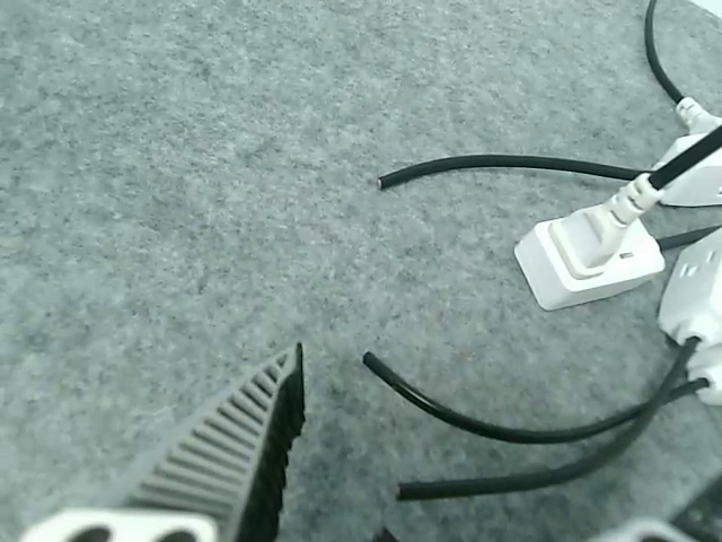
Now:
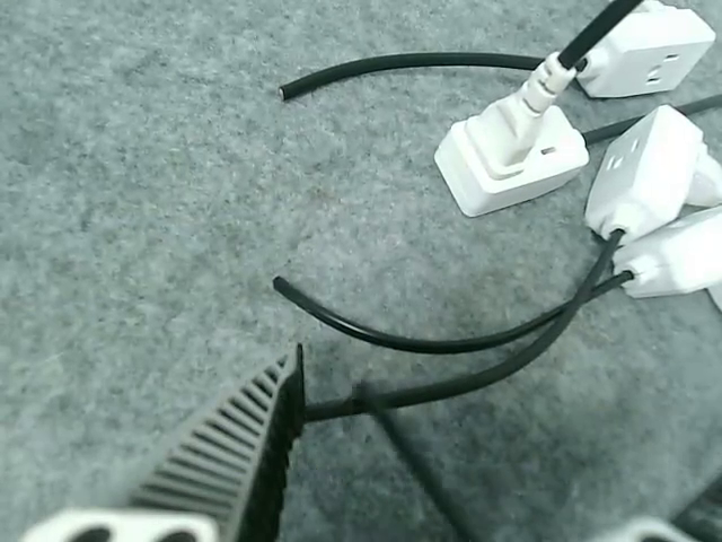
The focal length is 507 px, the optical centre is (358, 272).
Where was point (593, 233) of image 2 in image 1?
[667, 336]
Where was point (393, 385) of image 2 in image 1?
[470, 471]
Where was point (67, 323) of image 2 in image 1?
[179, 378]
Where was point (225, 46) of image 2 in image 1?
[330, 138]
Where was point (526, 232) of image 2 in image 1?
[601, 329]
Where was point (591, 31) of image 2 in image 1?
[683, 158]
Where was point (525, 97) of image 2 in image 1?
[613, 209]
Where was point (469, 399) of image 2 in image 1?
[544, 491]
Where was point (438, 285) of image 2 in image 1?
[515, 373]
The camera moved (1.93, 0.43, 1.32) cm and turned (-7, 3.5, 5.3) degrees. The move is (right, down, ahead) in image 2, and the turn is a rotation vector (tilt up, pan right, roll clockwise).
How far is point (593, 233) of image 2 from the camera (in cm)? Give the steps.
In image 1: (667, 336)
Lens distortion: small
With the camera's turn undone = (667, 336) rotated by (7, -3.5, -5.3) degrees = (626, 246)
Parallax in x = 626 - 593 = 33 px
Pixels from centre = 626 - 358 = 268 px
Depth = (focal length × move right - pixels from centre × move ahead) / parallax = (507 × 1.93 - 268 × 1.32) / 33 = (978.51 - 353.76) / 33 = 624.75 / 33 = 18.9 cm
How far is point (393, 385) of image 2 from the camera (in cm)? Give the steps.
In image 1: (470, 471)
Lens distortion: small
With the camera's turn undone = (470, 471) rotated by (7, -3.5, -5.3) degrees = (449, 392)
Parallax in x = 449 - 393 = 56 px
Pixels from centre = 449 - 358 = 91 px
Depth = (focal length × move right - pixels from centre × move ahead) / parallax = (507 × 1.93 - 91 × 1.32) / 56 = (978.51 - 120.12) / 56 = 858.39 / 56 = 15.3 cm
